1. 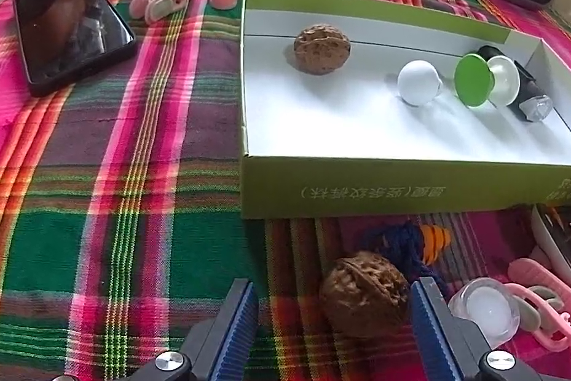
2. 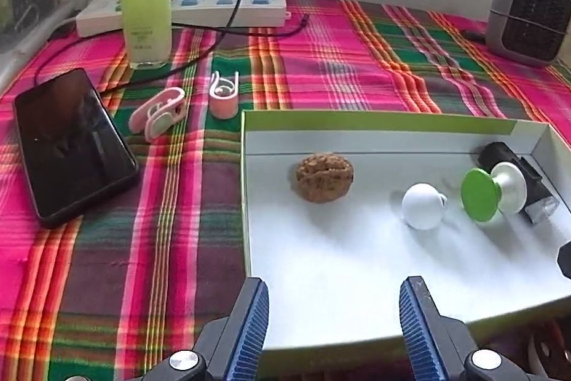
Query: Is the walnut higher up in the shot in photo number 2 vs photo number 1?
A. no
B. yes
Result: A
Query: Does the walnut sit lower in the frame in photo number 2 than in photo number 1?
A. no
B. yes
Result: B
